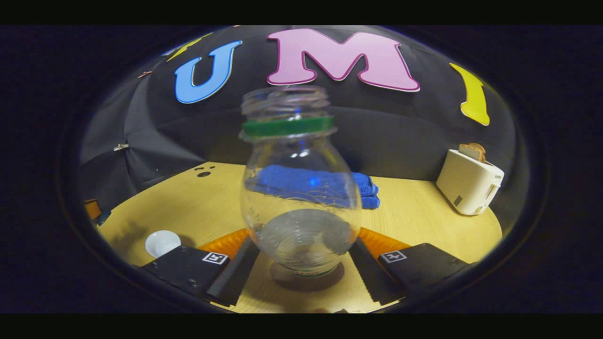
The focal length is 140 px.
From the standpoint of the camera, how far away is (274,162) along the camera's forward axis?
0.067 m

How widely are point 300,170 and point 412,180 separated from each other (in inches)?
20.58

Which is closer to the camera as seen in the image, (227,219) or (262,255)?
(262,255)

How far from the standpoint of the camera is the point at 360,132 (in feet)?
1.068

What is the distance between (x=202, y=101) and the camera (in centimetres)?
30.7

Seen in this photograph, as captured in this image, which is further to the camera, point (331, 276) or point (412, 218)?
point (412, 218)

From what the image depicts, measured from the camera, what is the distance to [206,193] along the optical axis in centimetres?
33.9

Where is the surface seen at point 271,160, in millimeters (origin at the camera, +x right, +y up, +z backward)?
(-15, 11, -67)

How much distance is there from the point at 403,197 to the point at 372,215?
14.0 centimetres

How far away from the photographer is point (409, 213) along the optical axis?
0.820ft

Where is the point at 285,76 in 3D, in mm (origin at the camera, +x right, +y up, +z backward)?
(-40, 284, -245)

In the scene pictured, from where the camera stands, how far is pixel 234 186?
382 millimetres

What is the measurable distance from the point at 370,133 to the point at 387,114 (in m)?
0.083

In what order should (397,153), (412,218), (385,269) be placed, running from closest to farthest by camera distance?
(385,269), (412,218), (397,153)

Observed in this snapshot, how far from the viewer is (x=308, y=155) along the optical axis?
66mm

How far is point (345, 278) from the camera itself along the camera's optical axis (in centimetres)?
14.0

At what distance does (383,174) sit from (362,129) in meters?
0.199
